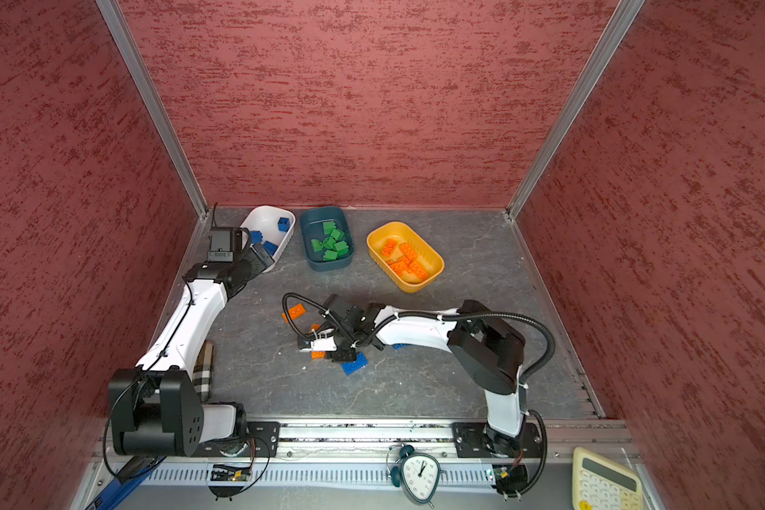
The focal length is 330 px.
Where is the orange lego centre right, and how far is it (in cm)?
(401, 269), 104.5 cm
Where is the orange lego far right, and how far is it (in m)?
(412, 254), 1.080 m
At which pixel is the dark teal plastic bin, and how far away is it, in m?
(329, 245), 1.104 m
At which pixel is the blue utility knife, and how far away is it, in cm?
(131, 481), 69.3 cm
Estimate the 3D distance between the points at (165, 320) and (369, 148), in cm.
83.1
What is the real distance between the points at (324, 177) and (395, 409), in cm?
75.7
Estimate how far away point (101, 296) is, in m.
0.763
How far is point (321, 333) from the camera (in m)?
0.775
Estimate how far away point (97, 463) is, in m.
0.736
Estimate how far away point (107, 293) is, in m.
0.778
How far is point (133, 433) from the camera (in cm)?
42.2
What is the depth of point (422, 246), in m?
1.061
